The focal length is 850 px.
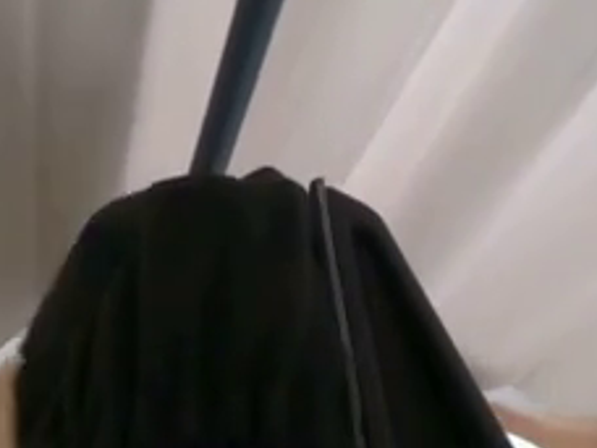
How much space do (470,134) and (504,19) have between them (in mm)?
151

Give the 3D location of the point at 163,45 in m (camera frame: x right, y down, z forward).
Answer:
(-0.110, -0.146, 0.698)

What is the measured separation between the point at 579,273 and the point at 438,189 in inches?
10.01

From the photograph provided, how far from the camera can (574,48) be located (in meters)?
0.759

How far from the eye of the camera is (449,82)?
804 millimetres

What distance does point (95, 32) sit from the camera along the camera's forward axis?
28.49 inches

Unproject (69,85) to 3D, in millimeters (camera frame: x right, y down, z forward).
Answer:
(-216, -131, 797)

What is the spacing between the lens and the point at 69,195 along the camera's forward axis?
933 millimetres

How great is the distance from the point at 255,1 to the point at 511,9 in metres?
0.434

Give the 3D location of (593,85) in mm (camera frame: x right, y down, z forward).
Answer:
(259, -122, 779)

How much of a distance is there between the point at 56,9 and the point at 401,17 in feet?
0.967

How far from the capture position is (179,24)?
68.2 centimetres

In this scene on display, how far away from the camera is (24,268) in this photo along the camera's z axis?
3.624 ft

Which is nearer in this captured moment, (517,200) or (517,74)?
(517,74)

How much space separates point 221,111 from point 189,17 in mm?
292

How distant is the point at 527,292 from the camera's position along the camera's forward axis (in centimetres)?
112.2

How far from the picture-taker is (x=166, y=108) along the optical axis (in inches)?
30.27

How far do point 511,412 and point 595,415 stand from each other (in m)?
0.138

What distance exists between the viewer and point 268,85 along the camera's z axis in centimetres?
83.1
